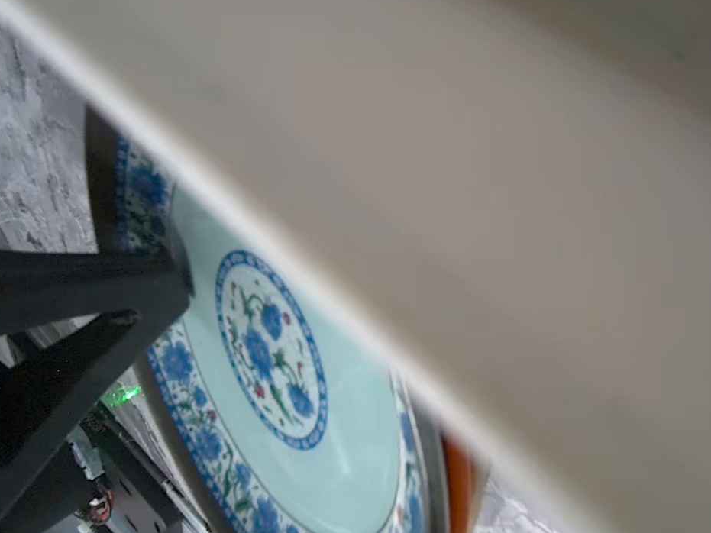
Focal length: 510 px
I need to know if point (x=334, y=487) is closer than 19 centimetres to the camera. Yes or no? yes
Depth check: which is nearer the camera, point (x=37, y=127) or point (x=457, y=510)? point (x=457, y=510)
Estimate how far point (x=334, y=487) lies from point (x=247, y=508) in the physical scene. [centimeters] Leave out the unit. 5.0
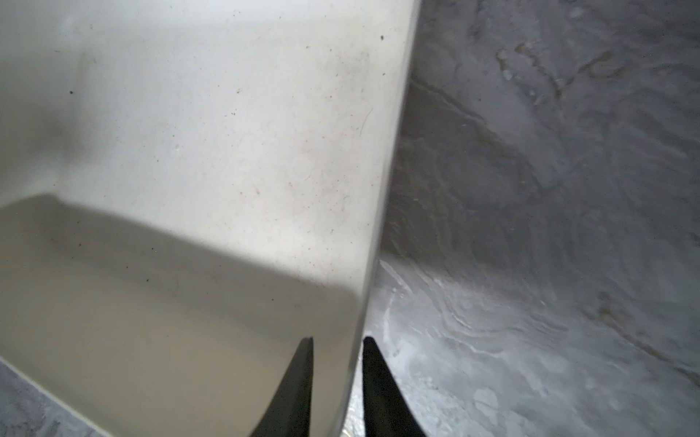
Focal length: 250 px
I need to know if point (x=399, y=287) is closer than 20 centimetres to the camera. Yes or no? yes
Estimate how far point (x=240, y=129) lies from point (x=438, y=149) in the physical scene. [centimeters] Leave out the unit. 13.2
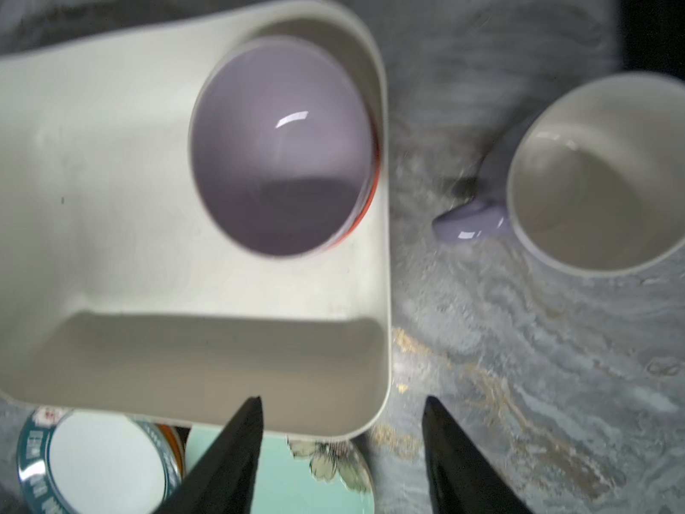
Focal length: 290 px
I need to know if point (x=426, y=324) is closer than 50 centimetres to the camera. Yes or no? yes
Estimate how far point (x=589, y=177) lies from point (x=527, y=421) in the physical scene. [centimeters] Leave out the unit. 19.3
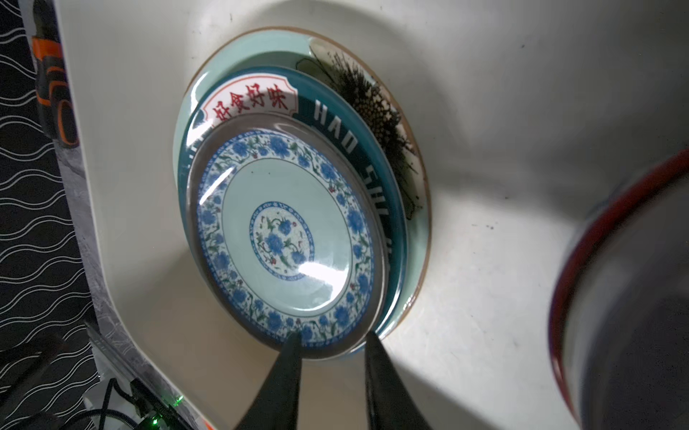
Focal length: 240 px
I need to know if point (x=382, y=252) is closer than 17 centimetres to the camera. Yes or no? yes
Estimate how far point (x=545, y=210) lies from point (x=538, y=67) in the physical scene. [centimeters] Leave out the unit. 5.6
